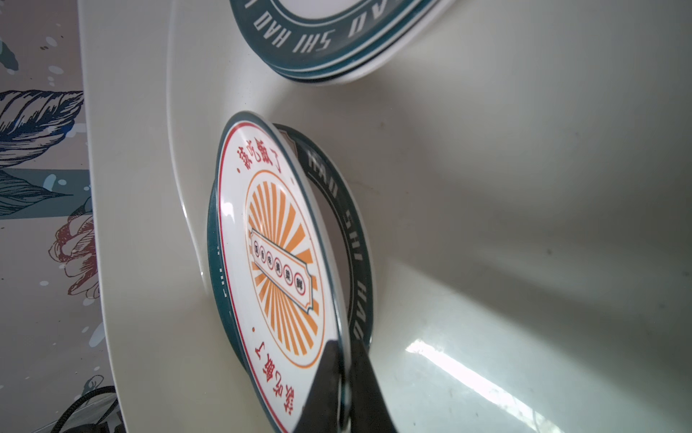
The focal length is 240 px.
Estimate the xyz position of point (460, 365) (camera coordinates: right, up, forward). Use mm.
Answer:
(53, -64, 109)

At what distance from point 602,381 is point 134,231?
0.267 metres

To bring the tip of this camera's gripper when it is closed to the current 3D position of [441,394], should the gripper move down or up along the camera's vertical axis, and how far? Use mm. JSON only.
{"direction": "down", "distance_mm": 30}

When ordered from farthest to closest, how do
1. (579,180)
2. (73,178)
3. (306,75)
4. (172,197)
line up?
1. (73,178)
2. (172,197)
3. (306,75)
4. (579,180)

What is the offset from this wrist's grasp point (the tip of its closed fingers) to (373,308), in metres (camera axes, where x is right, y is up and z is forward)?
(0.012, 0.013, 0.009)

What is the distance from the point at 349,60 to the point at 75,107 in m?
0.599

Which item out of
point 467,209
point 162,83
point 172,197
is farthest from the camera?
point 172,197

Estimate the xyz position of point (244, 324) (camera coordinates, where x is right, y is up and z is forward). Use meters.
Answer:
(-0.081, -0.083, 0.197)

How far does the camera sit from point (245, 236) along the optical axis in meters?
0.182

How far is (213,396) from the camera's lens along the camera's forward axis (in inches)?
7.69

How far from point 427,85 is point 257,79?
0.432ft

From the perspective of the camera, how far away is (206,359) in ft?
0.696

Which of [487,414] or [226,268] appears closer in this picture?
[487,414]

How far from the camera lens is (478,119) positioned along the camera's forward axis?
3.58 inches

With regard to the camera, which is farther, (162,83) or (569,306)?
(162,83)

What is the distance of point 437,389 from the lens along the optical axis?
0.386ft

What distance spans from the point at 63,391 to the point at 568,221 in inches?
37.19

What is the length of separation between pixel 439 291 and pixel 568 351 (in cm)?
4.6

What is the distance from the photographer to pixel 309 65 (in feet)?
0.377

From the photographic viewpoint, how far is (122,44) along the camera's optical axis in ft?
0.496

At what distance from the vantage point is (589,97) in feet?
0.240

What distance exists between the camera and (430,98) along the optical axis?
101mm

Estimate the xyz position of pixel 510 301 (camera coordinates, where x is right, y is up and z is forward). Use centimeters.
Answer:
(6.5, -3.2, 9.5)

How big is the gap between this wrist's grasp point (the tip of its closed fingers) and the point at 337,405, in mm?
28

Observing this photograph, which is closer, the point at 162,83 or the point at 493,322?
the point at 493,322

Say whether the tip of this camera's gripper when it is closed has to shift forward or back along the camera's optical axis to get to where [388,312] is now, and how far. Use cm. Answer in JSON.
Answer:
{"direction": "forward", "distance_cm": 3.5}
